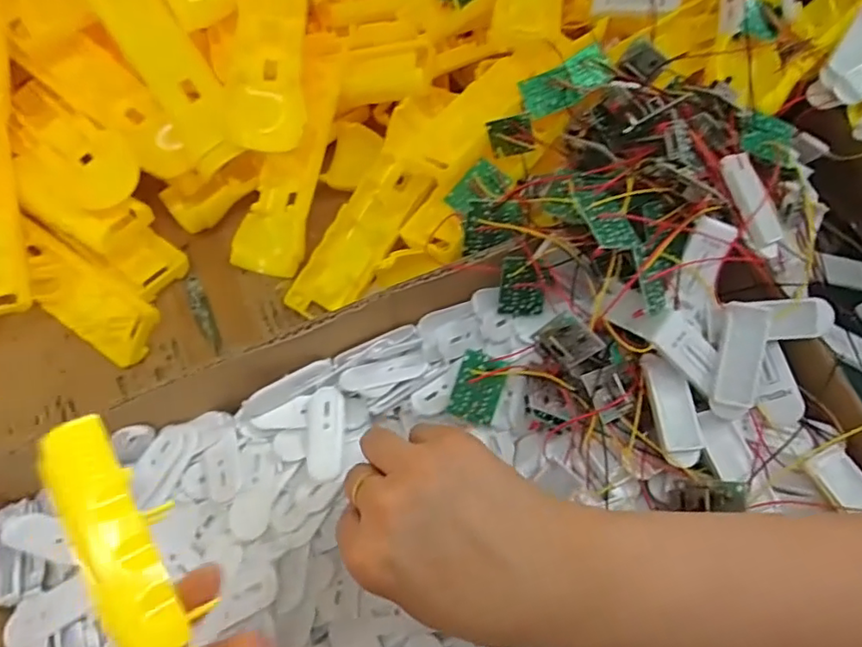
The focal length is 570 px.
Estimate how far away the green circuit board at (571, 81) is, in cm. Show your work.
Opposite edges: (522, 106), (608, 59)
True size ≈ 6.2 cm
Apparent size = √((608 − 522)² + (106 − 59)²) = 98 px
Distance from the camera = focal length × true size / apparent size = 570 × 6.2 / 98 = 36.1 cm
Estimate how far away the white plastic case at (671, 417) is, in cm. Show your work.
Opposite edges: (656, 354), (684, 468)
True size ≈ 6.0 cm
Apparent size = √((684 − 656)² + (468 − 354)²) = 117 px
Distance from the camera = focal length × true size / apparent size = 570 × 6.0 / 117 = 29.2 cm
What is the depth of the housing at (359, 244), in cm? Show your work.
Opposite edges: (405, 166), (304, 315)
True size ≈ 12.1 cm
Apparent size = √((405 − 304)² + (315 − 166)²) = 180 px
Distance from the camera = focal length × true size / apparent size = 570 × 12.1 / 180 = 38.3 cm
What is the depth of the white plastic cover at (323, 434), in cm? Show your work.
Opposite edges: (326, 386), (325, 482)
True size ≈ 5.2 cm
Apparent size = √((326 − 325)² + (482 − 386)²) = 96 px
Distance from the camera = focal length × true size / apparent size = 570 × 5.2 / 96 = 30.9 cm
